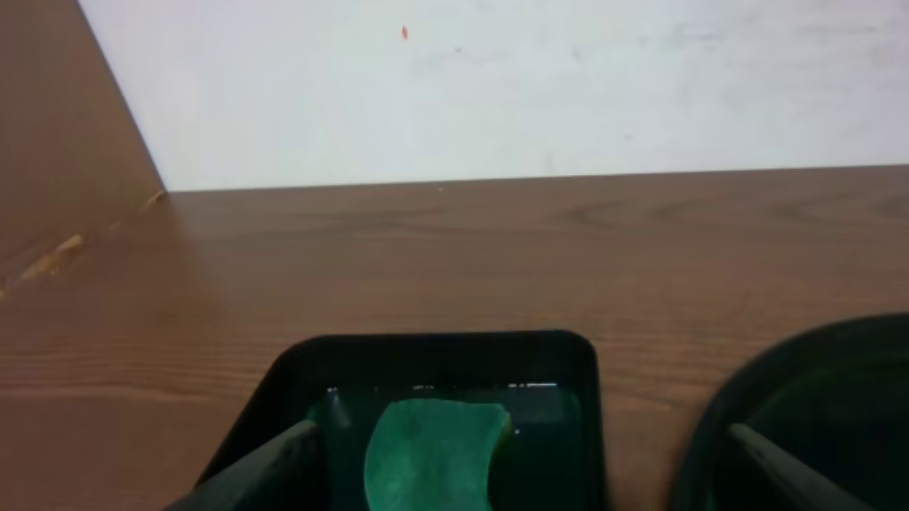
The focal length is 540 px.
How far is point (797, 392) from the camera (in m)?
0.31
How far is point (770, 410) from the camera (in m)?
0.30
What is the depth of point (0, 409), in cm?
36.9
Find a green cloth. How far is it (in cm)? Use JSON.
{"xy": [439, 435], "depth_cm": 27.4}
